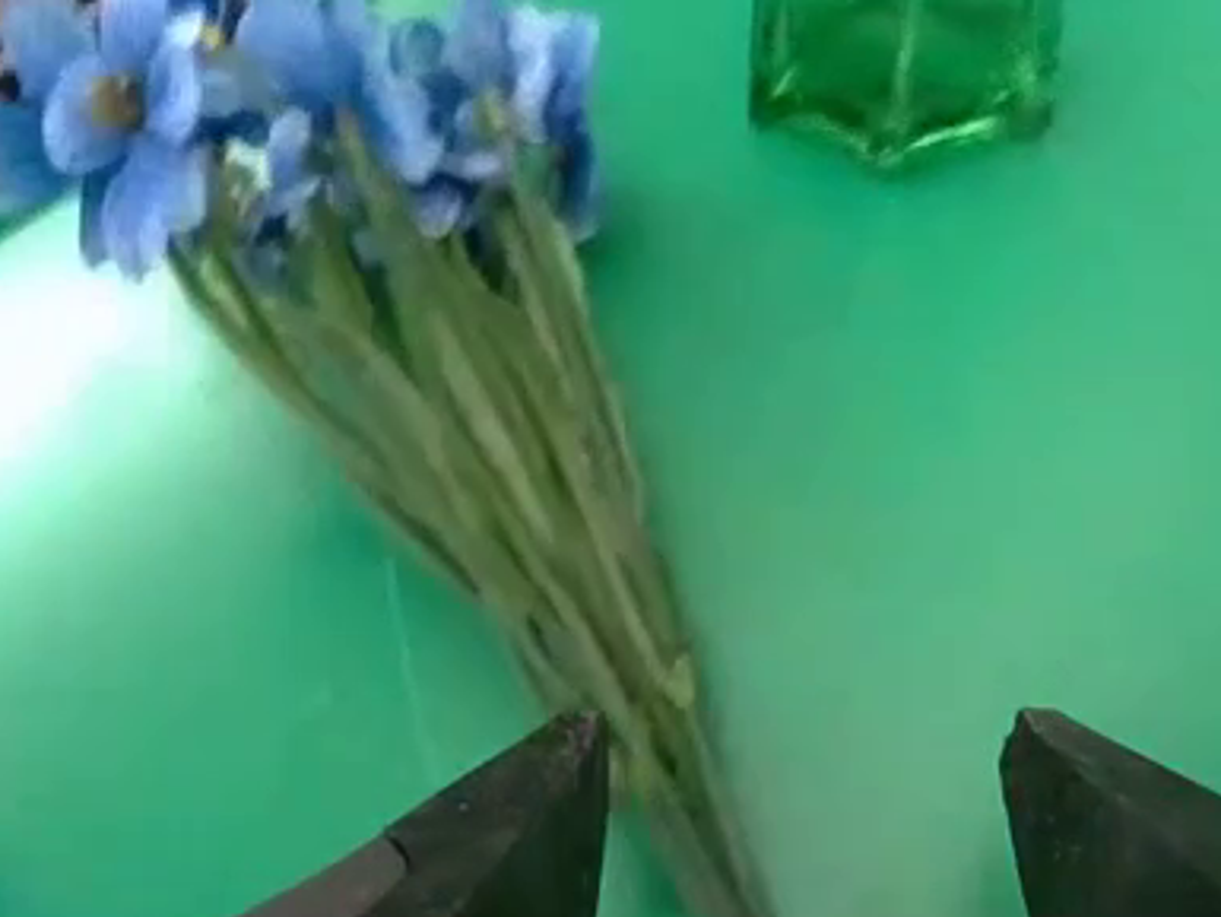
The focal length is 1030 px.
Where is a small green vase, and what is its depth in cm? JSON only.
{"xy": [905, 77], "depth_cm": 18.0}
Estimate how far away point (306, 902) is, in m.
0.064
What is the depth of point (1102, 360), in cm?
15.6
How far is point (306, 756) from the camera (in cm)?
13.3
